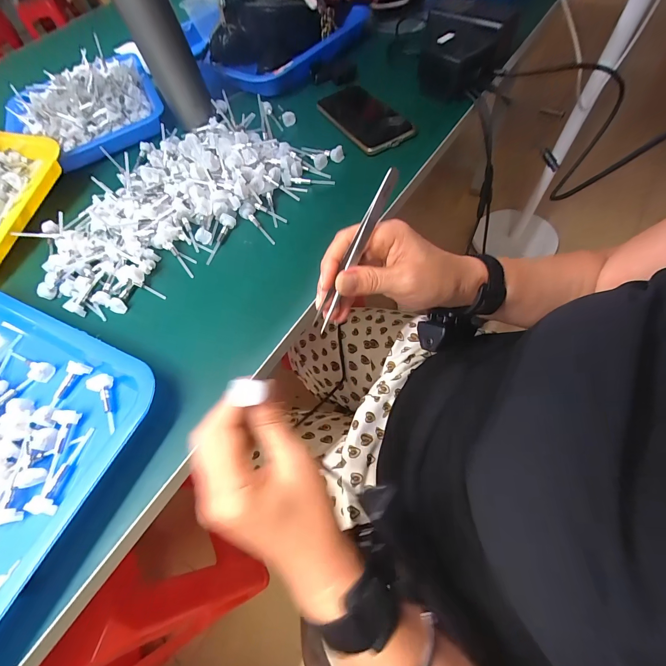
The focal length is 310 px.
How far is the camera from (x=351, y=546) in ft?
0.654

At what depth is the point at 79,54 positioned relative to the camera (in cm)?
55.0

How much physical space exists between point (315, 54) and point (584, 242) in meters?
1.262

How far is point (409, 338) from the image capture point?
19.89 inches

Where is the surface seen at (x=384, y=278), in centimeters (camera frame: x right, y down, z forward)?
(3.9, -4.2, 23.6)

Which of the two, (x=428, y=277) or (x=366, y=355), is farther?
(x=366, y=355)

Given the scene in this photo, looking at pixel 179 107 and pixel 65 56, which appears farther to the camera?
pixel 65 56

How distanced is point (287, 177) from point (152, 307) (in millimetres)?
228

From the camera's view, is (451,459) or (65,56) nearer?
(451,459)

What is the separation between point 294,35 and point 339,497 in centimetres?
72.0

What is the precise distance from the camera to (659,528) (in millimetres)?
170

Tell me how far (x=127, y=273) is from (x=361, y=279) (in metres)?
0.278

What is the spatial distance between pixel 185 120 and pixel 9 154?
24.8 cm

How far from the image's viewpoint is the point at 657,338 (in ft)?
0.726

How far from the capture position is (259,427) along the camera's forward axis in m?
0.206

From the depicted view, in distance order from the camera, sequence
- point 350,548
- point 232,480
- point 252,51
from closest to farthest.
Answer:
point 232,480
point 350,548
point 252,51

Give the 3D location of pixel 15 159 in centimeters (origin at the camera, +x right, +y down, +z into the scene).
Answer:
(-45.6, -24.9, 44.7)

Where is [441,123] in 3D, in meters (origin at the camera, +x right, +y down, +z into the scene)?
(0.176, -0.342, 0.508)

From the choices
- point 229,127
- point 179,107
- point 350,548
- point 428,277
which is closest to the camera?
point 350,548

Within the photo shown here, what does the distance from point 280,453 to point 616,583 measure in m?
0.194

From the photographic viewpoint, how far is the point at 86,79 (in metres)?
0.524

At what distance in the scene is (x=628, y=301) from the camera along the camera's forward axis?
252 mm

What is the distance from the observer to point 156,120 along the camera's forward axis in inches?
19.34
